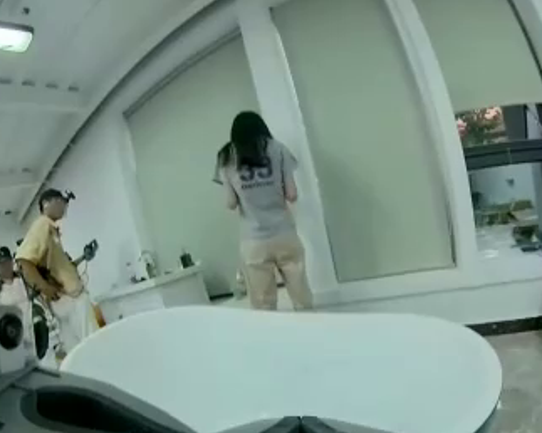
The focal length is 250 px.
Operator: What's the distance to the spot at pixel (373,198) from the camera position, in feet? Digits only.
Robot: 5.3
Operator: How much farther from the camera is the spot at pixel (143,240) than the spot at pixel (249,412), in feet? Digits only.
Robot: 5.7
Operator: Looking at this photo, is the spot at pixel (217,252) farther from the camera than the person near (259,208)?
Robot: Yes.
Operator: What's the camera's distance to the spot at pixel (229,415), in feet? Digits only.
Robot: 2.5
Operator: quick check: the spot at pixel (267,396) or the spot at pixel (334,242) closer to cam?
Robot: spot at pixel (267,396)
Operator: Judging from the image, how far is the spot at pixel (334,242) from the person near (259,208), in feet? Digits only.
Robot: 2.2
